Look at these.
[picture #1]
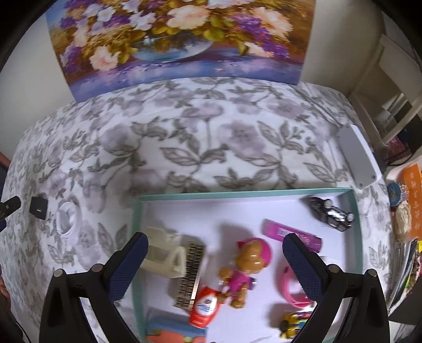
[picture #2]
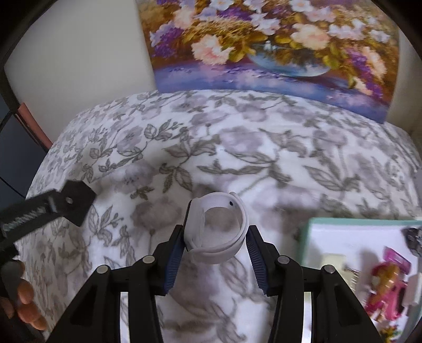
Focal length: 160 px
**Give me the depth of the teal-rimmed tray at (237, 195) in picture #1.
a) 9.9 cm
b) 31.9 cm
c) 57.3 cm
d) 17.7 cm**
d

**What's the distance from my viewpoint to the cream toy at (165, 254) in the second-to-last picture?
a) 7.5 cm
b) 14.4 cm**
b

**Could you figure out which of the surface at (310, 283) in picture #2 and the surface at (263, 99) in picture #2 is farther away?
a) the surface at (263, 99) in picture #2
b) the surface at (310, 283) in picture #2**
a

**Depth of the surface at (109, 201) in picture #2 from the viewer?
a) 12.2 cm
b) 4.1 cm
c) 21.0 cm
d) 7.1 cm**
c

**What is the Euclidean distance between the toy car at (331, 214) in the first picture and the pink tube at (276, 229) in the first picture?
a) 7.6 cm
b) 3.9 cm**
a

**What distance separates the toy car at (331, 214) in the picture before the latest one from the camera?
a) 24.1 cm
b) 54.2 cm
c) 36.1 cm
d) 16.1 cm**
d

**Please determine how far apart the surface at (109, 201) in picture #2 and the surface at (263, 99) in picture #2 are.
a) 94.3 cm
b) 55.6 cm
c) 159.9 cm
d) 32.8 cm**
d

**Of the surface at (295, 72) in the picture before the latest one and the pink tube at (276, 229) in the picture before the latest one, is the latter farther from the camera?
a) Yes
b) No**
b

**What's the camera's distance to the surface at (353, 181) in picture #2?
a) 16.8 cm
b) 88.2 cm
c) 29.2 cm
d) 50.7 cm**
a

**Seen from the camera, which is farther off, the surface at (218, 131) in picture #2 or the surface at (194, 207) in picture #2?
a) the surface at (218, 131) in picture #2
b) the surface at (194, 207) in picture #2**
a

